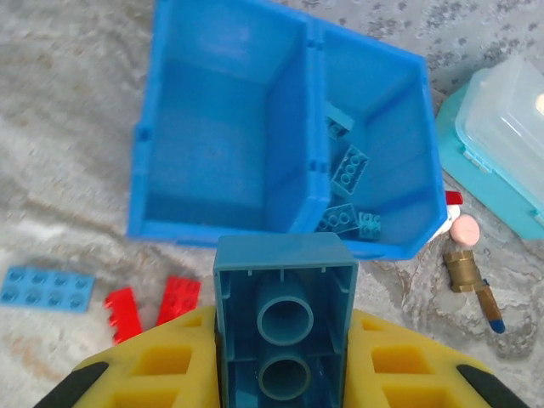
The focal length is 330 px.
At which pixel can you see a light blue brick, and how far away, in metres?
(283, 280), 0.072 metres

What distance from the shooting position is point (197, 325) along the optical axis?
0.259 ft

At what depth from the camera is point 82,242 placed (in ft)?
1.02

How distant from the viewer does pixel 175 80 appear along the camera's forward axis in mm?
386

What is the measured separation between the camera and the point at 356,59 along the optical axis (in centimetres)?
38.6

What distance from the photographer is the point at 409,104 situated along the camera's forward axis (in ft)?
1.33

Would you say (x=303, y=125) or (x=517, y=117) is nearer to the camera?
(x=303, y=125)

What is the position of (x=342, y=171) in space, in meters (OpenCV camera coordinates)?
(0.085, -0.043, 0.428)

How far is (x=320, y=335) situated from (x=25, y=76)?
0.40m

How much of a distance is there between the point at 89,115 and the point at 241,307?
347 mm

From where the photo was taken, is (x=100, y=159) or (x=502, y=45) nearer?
(x=100, y=159)

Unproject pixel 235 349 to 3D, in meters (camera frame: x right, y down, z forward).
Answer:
(-0.008, 0.029, 0.067)

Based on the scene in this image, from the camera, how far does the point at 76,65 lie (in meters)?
0.35

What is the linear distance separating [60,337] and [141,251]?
9.7 cm

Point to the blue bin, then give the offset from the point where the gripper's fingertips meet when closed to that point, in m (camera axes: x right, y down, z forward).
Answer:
(140, 137), offset (-0.101, -0.085, 0.153)

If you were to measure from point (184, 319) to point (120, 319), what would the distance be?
0.777 ft

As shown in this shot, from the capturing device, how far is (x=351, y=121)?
43.3 centimetres

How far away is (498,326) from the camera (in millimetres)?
459

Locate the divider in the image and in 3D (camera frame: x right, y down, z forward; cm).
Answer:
[310, 118], at (3.2, -8.0, 31.0)

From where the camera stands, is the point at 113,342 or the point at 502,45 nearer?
the point at 113,342

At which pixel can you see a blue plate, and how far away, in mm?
[48, 287], 275 mm
